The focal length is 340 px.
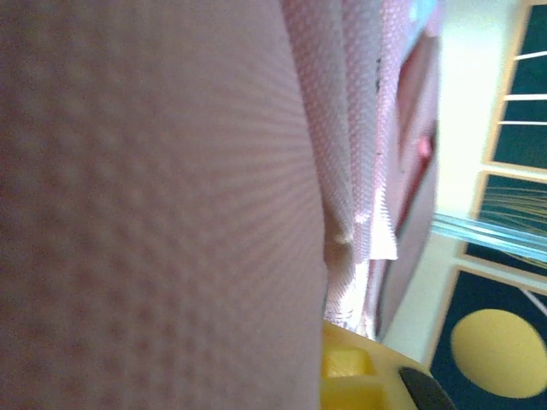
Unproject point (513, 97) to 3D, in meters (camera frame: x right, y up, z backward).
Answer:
(0.355, 0.161, -0.493)

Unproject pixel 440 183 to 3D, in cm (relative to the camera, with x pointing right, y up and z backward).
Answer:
(38.0, 5.4, -75.8)

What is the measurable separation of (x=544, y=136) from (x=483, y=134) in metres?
0.083

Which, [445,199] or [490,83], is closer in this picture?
[490,83]

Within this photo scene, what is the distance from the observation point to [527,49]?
42.6cm

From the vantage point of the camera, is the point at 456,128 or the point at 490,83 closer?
the point at 490,83

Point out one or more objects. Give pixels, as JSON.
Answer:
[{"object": "pink mesh", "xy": [154, 213]}]

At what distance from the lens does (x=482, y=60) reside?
46.3 cm

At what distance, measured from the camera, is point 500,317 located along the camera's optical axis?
0.754 meters

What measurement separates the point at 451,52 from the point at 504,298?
0.590m

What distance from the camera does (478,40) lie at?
1.448 ft

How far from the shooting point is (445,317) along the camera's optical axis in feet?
2.590

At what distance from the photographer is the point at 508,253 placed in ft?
2.628

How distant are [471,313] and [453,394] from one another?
18.2 cm

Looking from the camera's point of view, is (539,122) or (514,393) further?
(514,393)

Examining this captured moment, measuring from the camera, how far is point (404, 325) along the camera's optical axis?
809 millimetres

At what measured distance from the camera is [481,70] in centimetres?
47.6

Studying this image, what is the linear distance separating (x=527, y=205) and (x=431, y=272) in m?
0.261
